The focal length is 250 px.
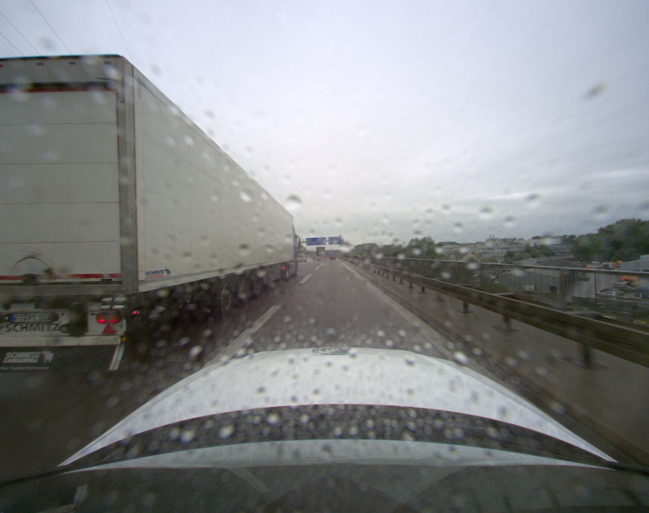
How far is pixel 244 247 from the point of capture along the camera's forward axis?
7.11 metres

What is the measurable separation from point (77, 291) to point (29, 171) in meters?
1.10

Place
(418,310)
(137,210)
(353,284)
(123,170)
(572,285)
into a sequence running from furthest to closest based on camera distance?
(353,284) → (418,310) → (572,285) → (137,210) → (123,170)

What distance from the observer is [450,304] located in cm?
607

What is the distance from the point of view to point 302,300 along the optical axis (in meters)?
7.75

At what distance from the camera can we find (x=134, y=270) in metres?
3.01

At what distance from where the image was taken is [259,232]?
340 inches

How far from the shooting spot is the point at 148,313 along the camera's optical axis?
3147mm

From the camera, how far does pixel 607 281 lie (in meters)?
3.50

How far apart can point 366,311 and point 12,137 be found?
19.4ft

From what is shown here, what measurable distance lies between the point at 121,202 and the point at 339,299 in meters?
5.93

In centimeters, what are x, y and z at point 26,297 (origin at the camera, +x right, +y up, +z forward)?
(-248, -34, 211)

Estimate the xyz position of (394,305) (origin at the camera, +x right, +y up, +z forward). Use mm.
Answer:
(1924, -1329, 6776)

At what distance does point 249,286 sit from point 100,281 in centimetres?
531

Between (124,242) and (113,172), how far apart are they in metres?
0.78

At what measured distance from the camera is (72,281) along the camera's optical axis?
2399mm

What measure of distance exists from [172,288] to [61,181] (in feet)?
6.87

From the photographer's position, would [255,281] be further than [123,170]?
Yes

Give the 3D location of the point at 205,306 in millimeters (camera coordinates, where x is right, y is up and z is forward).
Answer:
(-2308, -953, 4881)

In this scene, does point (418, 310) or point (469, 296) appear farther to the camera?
point (418, 310)

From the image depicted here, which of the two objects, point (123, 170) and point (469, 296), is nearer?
point (123, 170)

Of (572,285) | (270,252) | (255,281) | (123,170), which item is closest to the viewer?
(123,170)

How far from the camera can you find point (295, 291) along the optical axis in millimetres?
9835
